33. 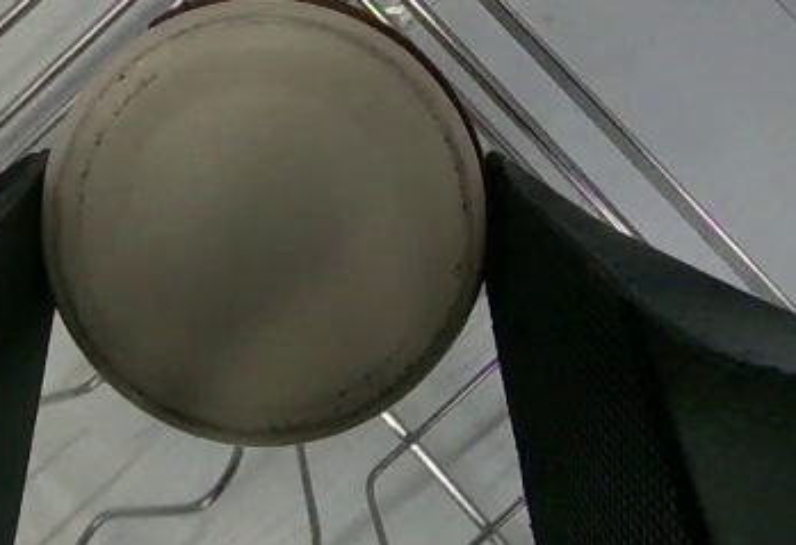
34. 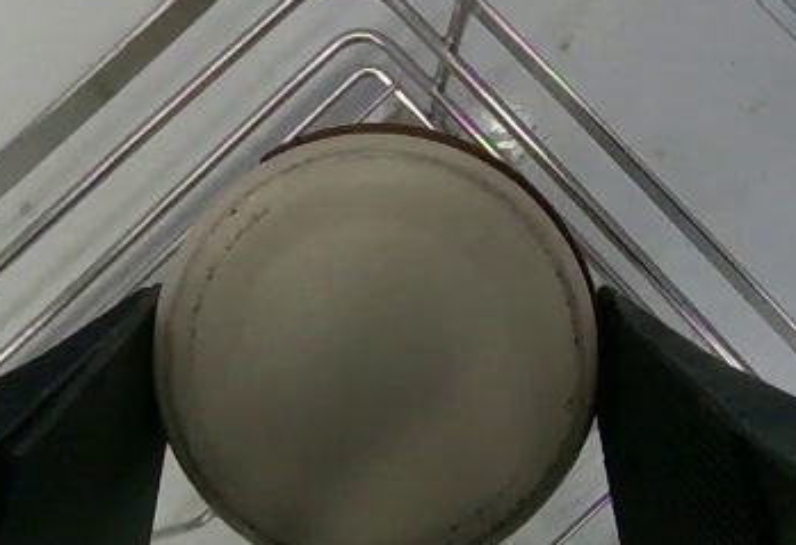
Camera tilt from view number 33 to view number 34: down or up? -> Up
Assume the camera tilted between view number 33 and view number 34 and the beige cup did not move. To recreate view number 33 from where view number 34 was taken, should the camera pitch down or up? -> Down
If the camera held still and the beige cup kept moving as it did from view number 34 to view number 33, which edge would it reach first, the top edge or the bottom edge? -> The top edge
